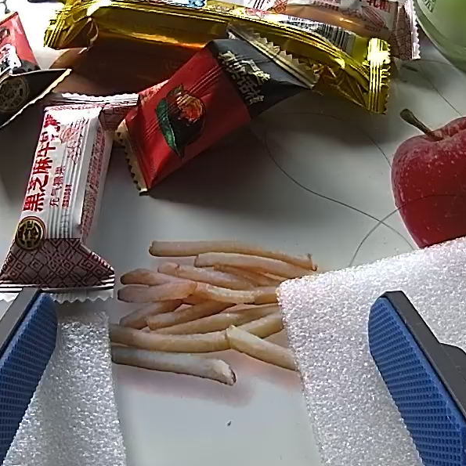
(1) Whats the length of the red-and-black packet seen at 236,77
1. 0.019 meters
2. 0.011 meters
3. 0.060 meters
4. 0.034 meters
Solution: 3
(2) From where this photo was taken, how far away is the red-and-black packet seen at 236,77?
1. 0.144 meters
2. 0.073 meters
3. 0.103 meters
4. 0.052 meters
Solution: 1
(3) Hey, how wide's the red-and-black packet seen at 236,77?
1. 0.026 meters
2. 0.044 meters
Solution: 1
